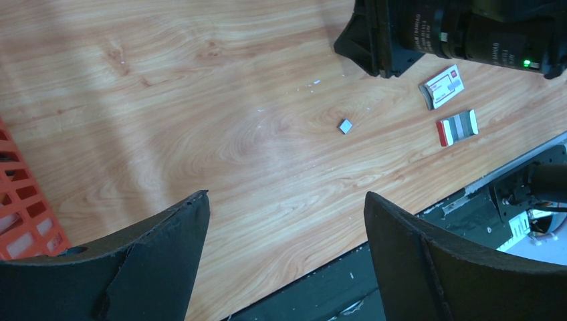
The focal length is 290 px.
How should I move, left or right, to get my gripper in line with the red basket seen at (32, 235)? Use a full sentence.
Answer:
In the photo, the red basket seen at (32, 235) is found to the left of the gripper.
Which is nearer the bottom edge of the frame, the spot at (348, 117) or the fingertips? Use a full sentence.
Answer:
The fingertips are closer to the bottom edge than the spot at (348, 117).
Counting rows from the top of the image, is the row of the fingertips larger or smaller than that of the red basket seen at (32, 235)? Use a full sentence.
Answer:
The row number is smaller for the fingertips.
